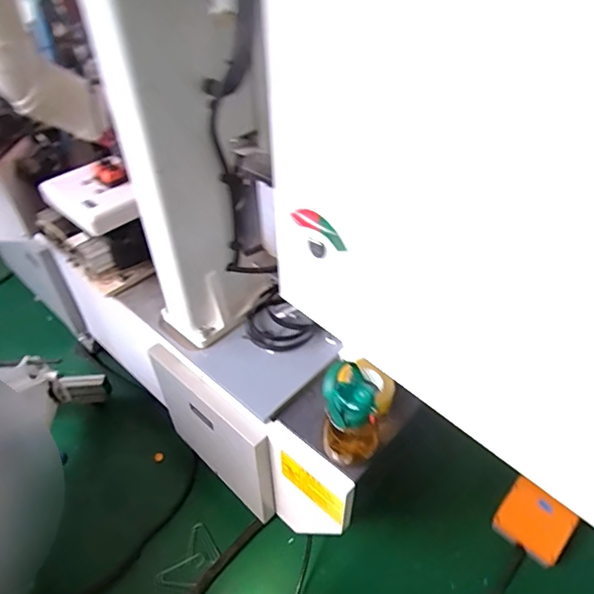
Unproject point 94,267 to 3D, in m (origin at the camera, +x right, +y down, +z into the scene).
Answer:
(-0.556, -0.081, 1.303)

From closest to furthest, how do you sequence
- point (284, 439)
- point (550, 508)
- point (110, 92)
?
point (110, 92), point (284, 439), point (550, 508)

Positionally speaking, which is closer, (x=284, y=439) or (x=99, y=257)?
(x=284, y=439)

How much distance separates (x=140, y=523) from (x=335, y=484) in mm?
815

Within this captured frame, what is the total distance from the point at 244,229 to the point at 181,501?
0.902 metres

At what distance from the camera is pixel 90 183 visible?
1.333 metres

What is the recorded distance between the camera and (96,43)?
0.877m

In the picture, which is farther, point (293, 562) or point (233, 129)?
point (293, 562)

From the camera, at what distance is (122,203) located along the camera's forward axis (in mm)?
1247

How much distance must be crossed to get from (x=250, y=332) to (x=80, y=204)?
1.822 ft

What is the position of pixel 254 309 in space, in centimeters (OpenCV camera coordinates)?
(-11.8, 3.5, 132.1)

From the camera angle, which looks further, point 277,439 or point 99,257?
point 99,257

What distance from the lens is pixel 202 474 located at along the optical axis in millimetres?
1562

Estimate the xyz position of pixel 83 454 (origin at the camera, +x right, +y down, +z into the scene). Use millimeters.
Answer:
(-762, 561, 1693)

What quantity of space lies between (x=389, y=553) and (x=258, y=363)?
2.480 feet

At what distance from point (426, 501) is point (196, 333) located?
38.53 inches

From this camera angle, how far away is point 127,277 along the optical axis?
142.2 centimetres

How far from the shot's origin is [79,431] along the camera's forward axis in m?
1.747

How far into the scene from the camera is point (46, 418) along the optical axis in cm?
163.9

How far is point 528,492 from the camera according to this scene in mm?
1476

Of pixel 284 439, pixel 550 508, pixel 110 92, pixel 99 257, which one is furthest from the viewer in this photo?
pixel 550 508

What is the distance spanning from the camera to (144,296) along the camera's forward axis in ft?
4.550

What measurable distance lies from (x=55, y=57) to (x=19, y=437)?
4.158 ft
